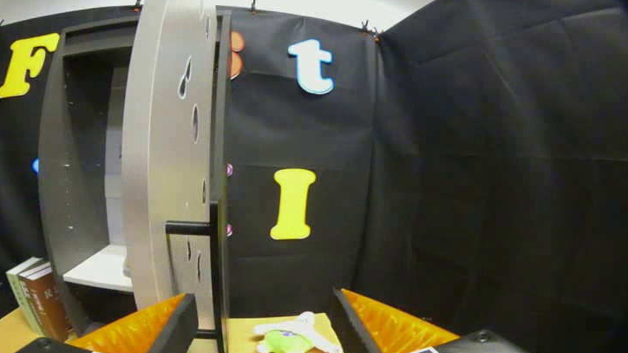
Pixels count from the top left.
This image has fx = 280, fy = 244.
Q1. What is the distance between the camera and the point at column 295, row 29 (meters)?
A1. 0.949

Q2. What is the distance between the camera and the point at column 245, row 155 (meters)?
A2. 0.895

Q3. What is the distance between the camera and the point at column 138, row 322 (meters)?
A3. 0.096

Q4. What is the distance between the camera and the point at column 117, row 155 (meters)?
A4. 0.638

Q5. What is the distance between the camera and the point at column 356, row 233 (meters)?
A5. 1.059

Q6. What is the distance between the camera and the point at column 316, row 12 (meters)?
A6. 1.001

